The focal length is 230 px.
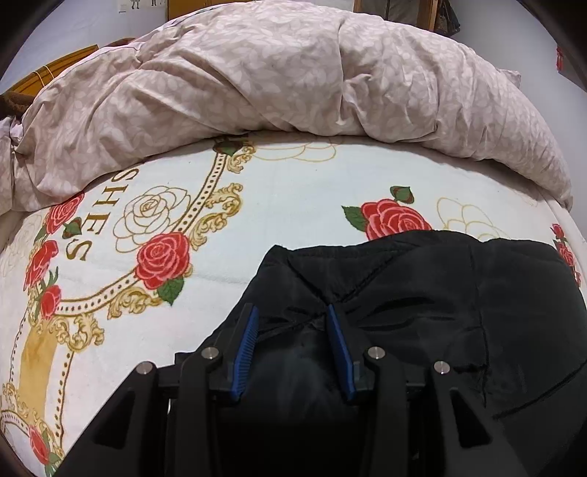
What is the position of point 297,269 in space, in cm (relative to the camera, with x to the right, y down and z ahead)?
(0.4, 1.0, 13.9)

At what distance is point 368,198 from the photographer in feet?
0.806

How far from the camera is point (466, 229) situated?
22.6 centimetres

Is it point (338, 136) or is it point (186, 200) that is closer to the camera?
point (186, 200)

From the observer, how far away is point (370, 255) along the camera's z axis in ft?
0.456

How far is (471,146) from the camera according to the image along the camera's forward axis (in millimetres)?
294

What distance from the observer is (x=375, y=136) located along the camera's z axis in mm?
326

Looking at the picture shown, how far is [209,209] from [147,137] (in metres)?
0.181

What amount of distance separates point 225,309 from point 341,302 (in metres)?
0.089

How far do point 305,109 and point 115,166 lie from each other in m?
0.307

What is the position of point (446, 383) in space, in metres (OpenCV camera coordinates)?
(0.055, 0.046, 0.055)

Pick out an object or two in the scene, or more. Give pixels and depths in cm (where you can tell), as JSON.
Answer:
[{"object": "blanket", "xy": [293, 205], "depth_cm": 23.4}, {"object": "rumpled duvet", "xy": [293, 73], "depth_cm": 23.5}, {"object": "folded jacket", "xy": [458, 312]}]

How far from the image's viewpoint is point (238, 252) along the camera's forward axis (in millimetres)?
197

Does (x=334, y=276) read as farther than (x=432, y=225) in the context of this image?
No

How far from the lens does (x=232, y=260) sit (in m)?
0.192

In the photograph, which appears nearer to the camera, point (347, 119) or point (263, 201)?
point (263, 201)

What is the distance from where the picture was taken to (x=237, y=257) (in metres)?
0.194

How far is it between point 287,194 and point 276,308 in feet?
0.497
